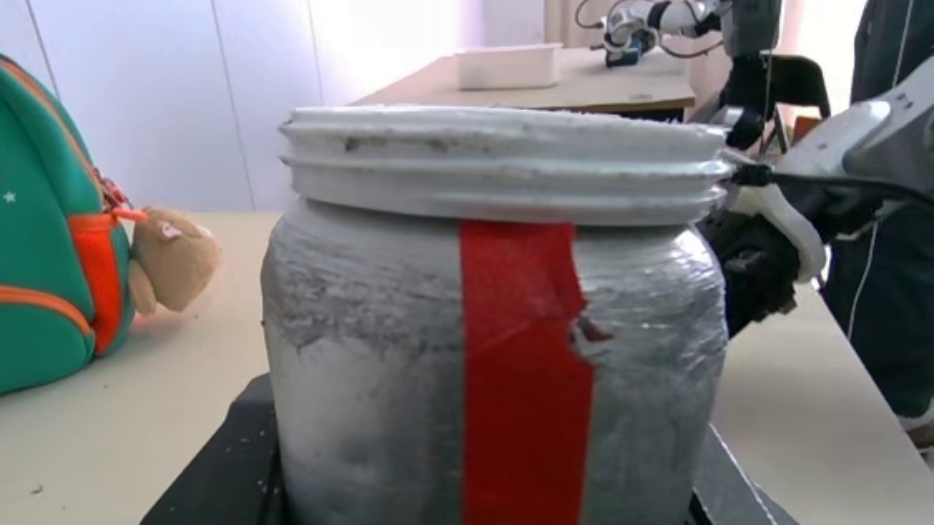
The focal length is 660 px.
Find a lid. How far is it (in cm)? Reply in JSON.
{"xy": [499, 165], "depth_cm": 5.5}
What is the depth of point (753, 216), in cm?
31.9
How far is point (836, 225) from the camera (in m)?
0.320
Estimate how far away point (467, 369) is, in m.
0.056
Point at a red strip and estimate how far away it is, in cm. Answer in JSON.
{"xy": [529, 389], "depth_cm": 5.6}
